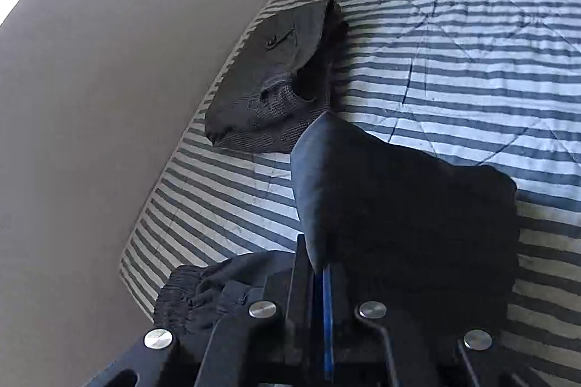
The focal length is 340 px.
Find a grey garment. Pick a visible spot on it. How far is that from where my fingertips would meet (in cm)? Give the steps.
Where the fingertips would meet: pixel (319, 247), depth ≈ 12.9 cm
Grey garment: pixel (275, 89), depth ≈ 36.4 cm
Ahead = object depth - fingertip depth = 36.4 - 12.9 = 23.5 cm
Right of the fingertips ≈ -4.6 cm
Down from the fingertips ≈ -10.7 cm
Total distance = √(ahead² + right² + down²) = √(23.5² + (-4.6)² + (-10.7)²) = 26.2 cm
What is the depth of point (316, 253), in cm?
10.6
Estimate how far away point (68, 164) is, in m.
0.45
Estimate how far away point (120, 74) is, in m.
0.49
